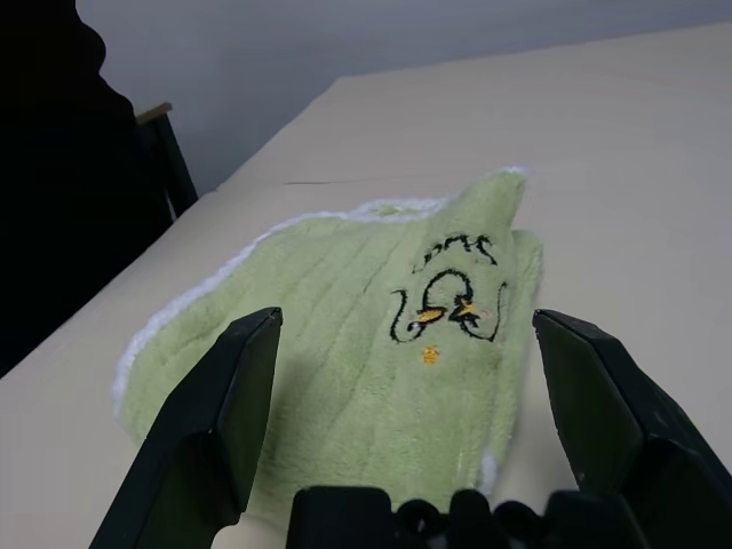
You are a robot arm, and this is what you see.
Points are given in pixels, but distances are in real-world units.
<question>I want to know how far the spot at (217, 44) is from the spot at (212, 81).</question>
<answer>Approximately 0.085 m.</answer>
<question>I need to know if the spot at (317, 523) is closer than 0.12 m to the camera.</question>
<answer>Yes.</answer>
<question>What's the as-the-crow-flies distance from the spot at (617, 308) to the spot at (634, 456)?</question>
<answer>About 0.164 m apart.</answer>
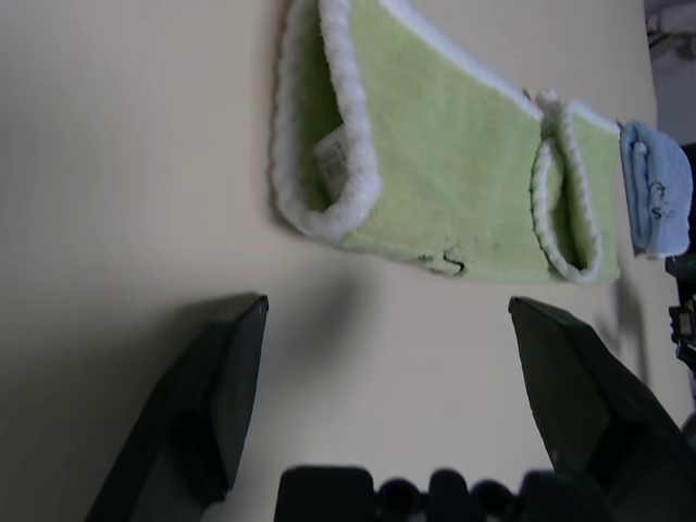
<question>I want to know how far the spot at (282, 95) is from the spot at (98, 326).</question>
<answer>Approximately 0.089 m.</answer>
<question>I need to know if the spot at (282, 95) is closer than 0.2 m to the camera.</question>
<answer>Yes.</answer>
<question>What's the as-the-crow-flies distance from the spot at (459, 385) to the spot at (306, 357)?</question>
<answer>About 0.107 m apart.</answer>
